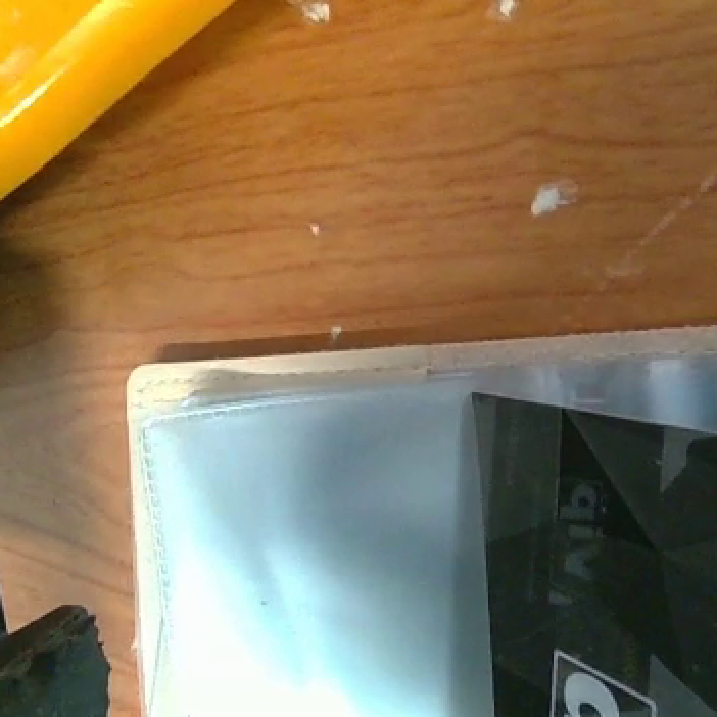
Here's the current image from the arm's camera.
> Distance between end-effector fingertips and the black credit card located at <681, 572>? (Unit: centimeters) A rough figure will do. Answer in JSON.
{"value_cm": 3}
